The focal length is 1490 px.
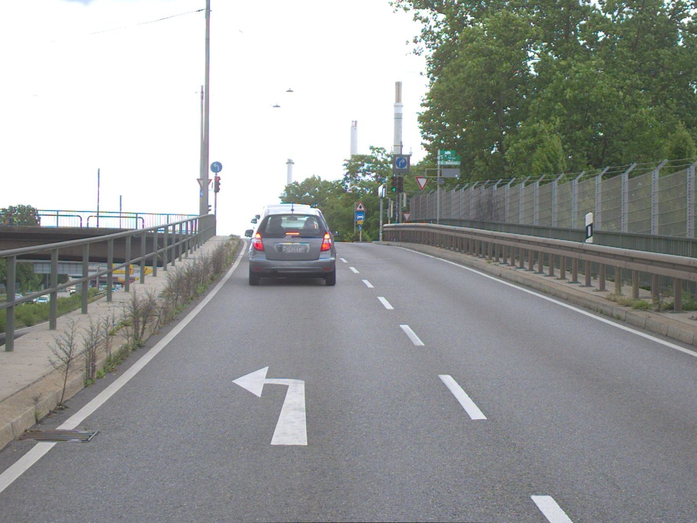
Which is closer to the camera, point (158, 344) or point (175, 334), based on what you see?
point (158, 344)

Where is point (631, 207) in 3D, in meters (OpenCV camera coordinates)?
(5.56, -1.06, 29.28)

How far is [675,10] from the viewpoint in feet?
211

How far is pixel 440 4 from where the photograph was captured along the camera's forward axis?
2681 inches

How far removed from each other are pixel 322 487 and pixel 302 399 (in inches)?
159

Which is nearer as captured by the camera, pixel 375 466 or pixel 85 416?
pixel 375 466

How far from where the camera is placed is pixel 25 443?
1011cm

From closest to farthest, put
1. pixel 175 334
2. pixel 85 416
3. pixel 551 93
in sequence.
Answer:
pixel 85 416
pixel 175 334
pixel 551 93

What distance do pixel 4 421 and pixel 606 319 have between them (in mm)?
13491

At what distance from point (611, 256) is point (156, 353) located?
1198cm

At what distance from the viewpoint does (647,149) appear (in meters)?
57.1

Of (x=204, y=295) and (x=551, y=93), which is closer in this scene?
(x=204, y=295)

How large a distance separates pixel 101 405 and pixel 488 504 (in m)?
4.76

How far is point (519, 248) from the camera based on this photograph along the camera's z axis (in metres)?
38.3

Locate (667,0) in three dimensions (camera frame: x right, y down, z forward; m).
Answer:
(13.75, -11.17, 64.25)

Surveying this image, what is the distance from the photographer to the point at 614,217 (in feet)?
102

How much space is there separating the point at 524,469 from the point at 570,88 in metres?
48.7

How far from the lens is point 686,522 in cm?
785

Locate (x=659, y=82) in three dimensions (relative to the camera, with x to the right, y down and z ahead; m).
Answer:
(13.43, -7.67, 64.39)

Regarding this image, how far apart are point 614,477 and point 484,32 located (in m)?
51.2

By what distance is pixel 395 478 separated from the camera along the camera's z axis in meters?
9.05

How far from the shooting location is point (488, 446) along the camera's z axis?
1047 cm

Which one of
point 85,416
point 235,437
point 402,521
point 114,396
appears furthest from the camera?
point 114,396
